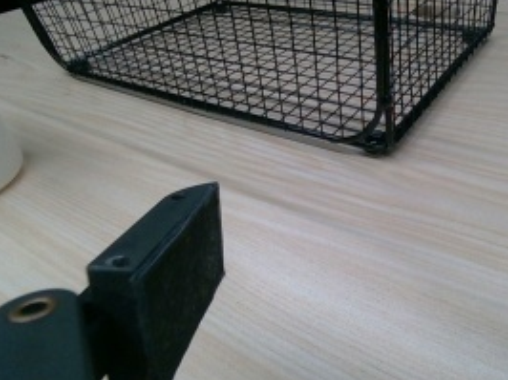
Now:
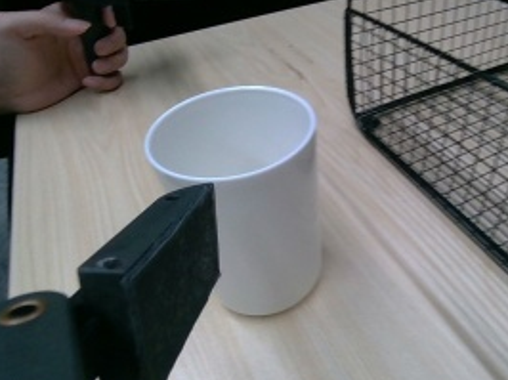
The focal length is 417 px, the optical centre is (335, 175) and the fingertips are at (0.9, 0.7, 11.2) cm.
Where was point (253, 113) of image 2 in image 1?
out of view
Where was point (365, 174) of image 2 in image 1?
[77, 99]
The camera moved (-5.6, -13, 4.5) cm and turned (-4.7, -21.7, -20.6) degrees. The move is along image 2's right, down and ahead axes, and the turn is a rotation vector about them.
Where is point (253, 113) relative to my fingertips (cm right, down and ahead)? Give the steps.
Match in image 1: out of view, so can't triangulate
Estimated depth ≈ 21.3 cm
Right of the camera = (x − centre x) × depth ÷ focal length = (253 − 335) × 21.3 ÷ 417 = -4.2 cm
Down from the camera = (y − centre y) × depth ÷ focal length = (113 − 175) × 21.3 ÷ 417 = -3.2 cm
Offset = (right, down, depth) − fingertips = (-4.2, -3.2, 21.3) − (0.9, 0.7, 11.2) = (-5.1, -3.9, 10.1) cm
Would the fingertips close on that exact spot? no
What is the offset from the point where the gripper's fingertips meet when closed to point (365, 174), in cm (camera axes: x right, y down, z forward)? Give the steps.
Match in image 1: (77, 99)
Lens distortion: small
Corrected for the turn = (77, 99) rotated by (4.7, 21.7, 20.6) degrees = (297, 24)
Disparity in y = 24 − 174 = -150 px
Pixels from centre = 24 − 175 = -151 px
Depth = (focal length × move down − pixels from centre × move ahead) ÷ disparity = (417 × (-13) − (-151) × 4.5) ÷ (-150) = (-5421 − (-679.5)) ÷ (-150) = -4741.5 ÷ (-150) = 31.6 cm
Right of the camera = (x − centre x) × depth ÷ focal length = (365 − 335) × 31.6 ÷ 417 = 2.3 cm
Down from the camera = (y − centre y) × depth ÷ focal length = (174 − 175) × 31.6 ÷ 417 = -0.1 cm
Offset = (right, down, depth) − fingertips = (2.3, -0.1, 31.6) − (0.9, 0.7, 11.2) = (1.4, -0.8, 20.4) cm
Would the fingertips close on that exact spot? no
